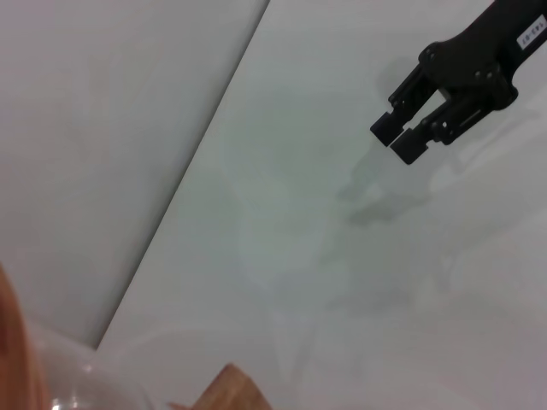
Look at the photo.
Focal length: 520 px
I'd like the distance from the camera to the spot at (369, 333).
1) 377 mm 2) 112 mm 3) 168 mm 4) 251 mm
1
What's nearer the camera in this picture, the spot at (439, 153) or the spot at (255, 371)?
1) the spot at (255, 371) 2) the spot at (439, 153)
1
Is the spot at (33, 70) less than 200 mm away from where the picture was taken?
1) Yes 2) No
2
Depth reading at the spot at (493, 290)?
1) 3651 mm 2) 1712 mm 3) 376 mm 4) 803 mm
3
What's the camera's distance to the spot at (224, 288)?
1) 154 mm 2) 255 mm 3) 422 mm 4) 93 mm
3
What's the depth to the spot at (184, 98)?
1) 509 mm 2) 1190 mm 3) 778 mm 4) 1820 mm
1
